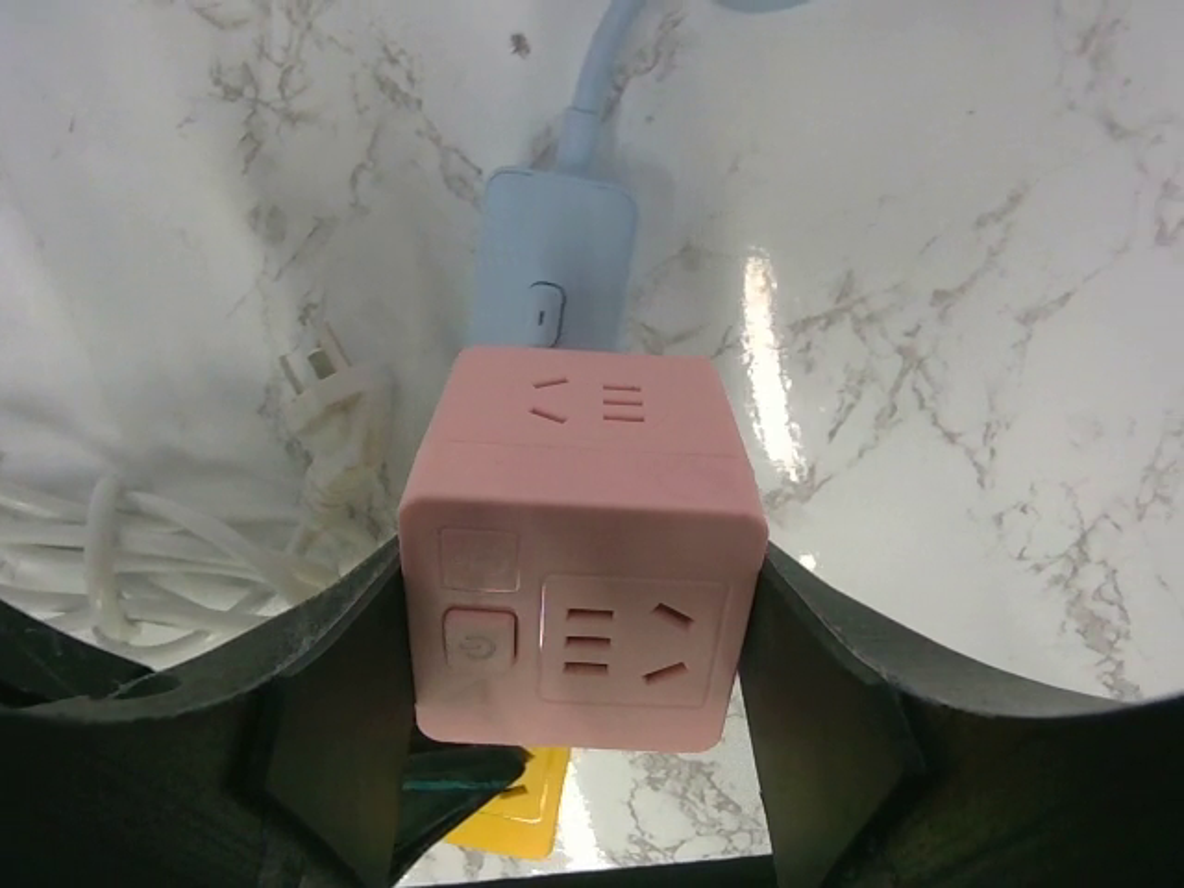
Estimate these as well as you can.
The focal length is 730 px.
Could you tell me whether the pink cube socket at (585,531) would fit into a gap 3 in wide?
Yes.
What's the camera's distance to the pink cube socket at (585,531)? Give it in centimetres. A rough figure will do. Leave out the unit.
11
